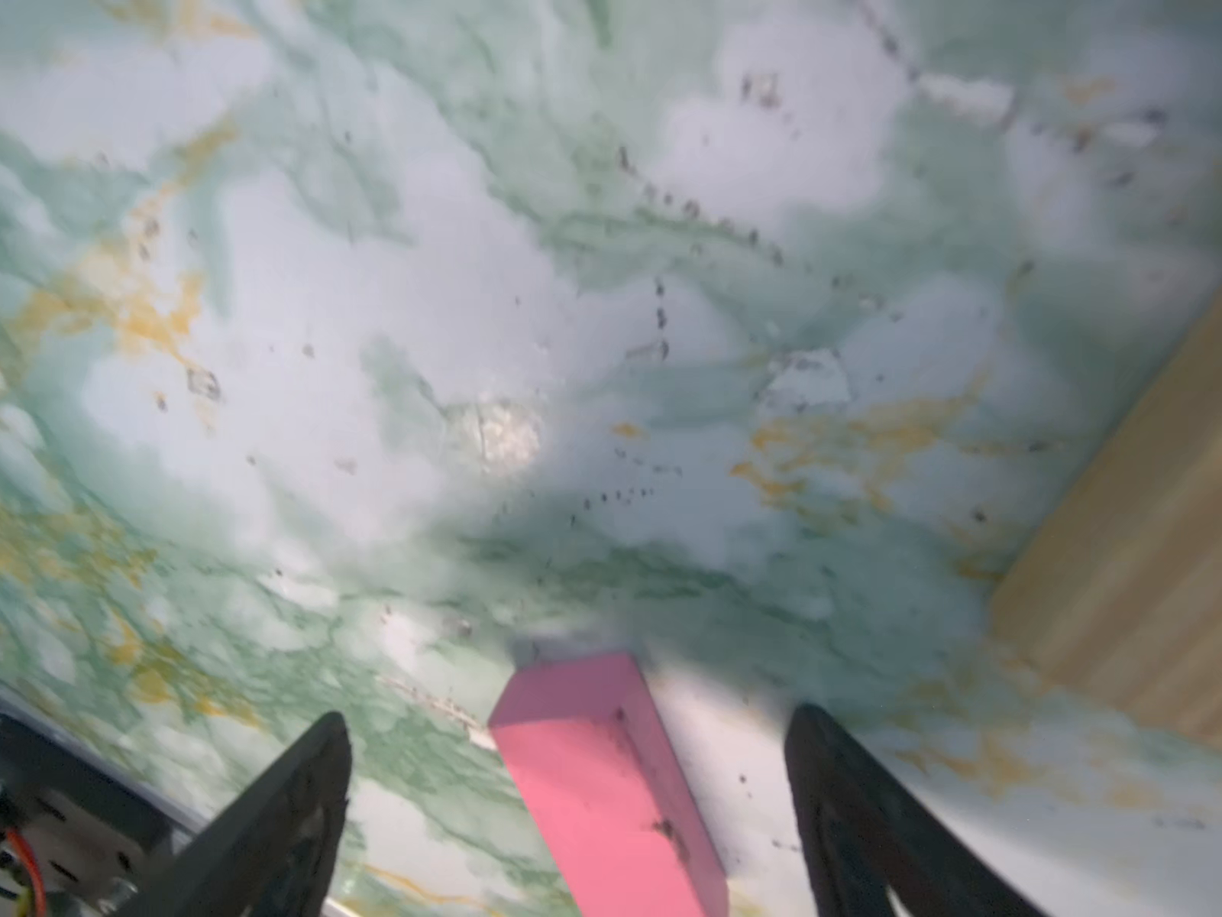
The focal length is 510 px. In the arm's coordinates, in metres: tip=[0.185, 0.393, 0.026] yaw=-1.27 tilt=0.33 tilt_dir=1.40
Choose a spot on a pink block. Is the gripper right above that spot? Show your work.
Pink block: at (582, 740)
Spot straight below the gripper: (559, 740)
Error right in the picture ≈ 0.004 m
Error up in the picture ≈ 0.002 m
Picture right, in the arm's axes = (cos(yaw), sin(yaw)) = (cos(-1.27), sin(-1.27)) = (0.296, -0.955)
Picture up, in the arm's axes = (-sin(yaw), cos(yaw)) = (0.955, 0.296)
Move = error right * picture right + error up * picture up = 0.004 * (0.296, -0.955) + 0.002 * (0.955, 0.296) = (0.003, -0.003) m
New position = tip + move = (0.185, 0.393) + (0.003, -0.003) = (0.188, 0.390) m
Length of the move = sqrt(0.003^2 + (-0.003)^2) = 0.004 m
Lined up (within 0.02 m)? 0.004 < 0.02, so yes
